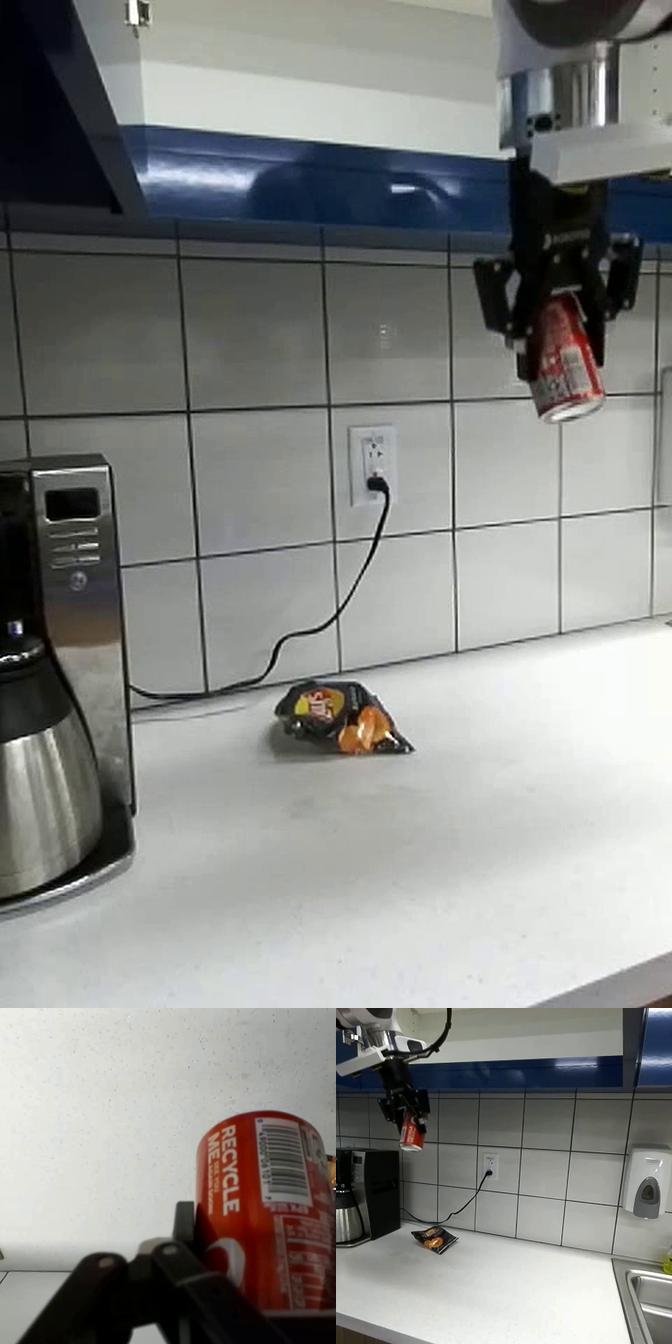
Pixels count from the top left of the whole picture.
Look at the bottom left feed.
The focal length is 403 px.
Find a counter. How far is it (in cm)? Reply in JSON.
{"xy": [81, 1122], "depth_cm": 65.4}
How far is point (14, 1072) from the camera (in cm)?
62.3
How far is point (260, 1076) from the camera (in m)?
0.569
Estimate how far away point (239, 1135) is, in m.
0.160
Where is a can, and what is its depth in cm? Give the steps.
Pixel: (263, 1204)
Edge pixels: (197, 1228), (335, 1203)
Size in the image = √((335 − 197)² + (1228 − 1203)²) = 140 px
True size ≈ 5.1 cm
Depth = focal length × true size / size in the image = 403 × 5.1 / 140 = 14.7 cm
